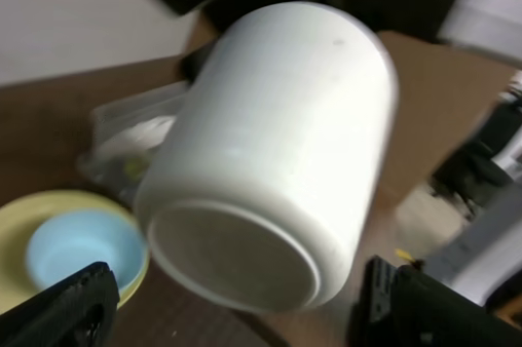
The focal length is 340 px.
**Question:** would 200mm of forward travel leave the gripper short of the light-blue bowl at <84, 237>
Yes or no?
**Answer:** yes

**Question:** What's the horizontal offset of the light-blue bowl at <84, 237> from the tool tip in this view? I need it in mm. A rough figure will do.
**Answer:** left: 212

